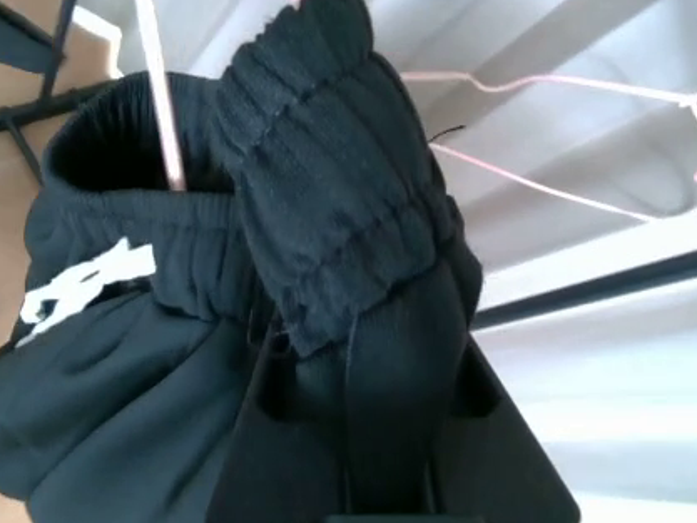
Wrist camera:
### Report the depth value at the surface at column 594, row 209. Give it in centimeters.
Approximately 66.0 centimeters

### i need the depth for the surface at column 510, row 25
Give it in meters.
Approximately 0.630 meters

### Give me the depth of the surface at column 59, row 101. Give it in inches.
Approximately 48.9 inches

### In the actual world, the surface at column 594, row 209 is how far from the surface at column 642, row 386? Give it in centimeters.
Approximately 25.9 centimeters

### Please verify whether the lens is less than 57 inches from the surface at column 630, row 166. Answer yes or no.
Yes

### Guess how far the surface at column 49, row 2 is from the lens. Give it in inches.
Approximately 51.4 inches

